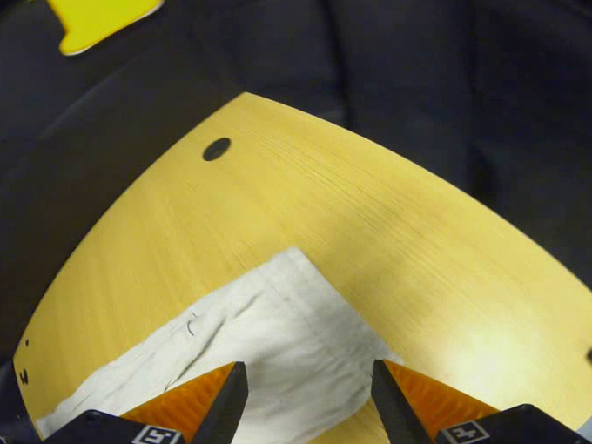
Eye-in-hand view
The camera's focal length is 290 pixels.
From where the picture was taken, pixel x=282, y=194 is about 30 centimeters away.
The depth of pixel x=290, y=326 exceeds that of pixel x=422, y=431 by 15 centimeters.
Of the two, pixel x=127, y=77 and pixel x=259, y=230, the farther is pixel x=127, y=77.
